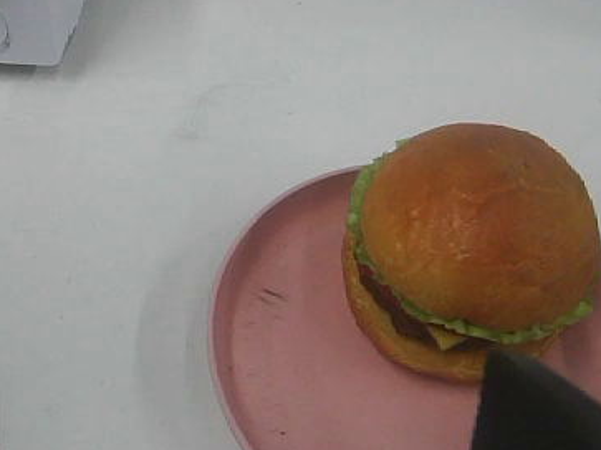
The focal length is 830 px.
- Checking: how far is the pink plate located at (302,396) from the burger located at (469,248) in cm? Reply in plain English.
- The real-world distance between the pink plate located at (302,396) and the burger located at (469,248) is approximately 11.2cm.
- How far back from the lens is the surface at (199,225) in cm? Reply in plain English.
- Along the camera's viewing axis, the surface at (199,225) is 44.4cm out.
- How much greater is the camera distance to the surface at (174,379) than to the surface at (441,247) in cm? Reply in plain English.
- Relative to the surface at (441,247), the surface at (174,379) is further back by 6.2cm.
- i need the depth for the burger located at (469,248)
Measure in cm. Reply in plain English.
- The depth of the burger located at (469,248) is 32.0cm.
